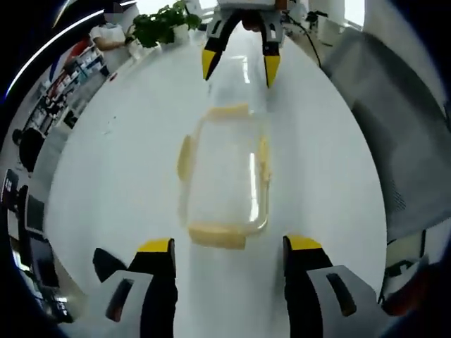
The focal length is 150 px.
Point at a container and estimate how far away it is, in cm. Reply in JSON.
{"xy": [223, 165], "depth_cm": 19.9}
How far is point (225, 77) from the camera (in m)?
0.297
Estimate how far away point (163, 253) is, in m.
0.077
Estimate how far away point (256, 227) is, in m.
0.159
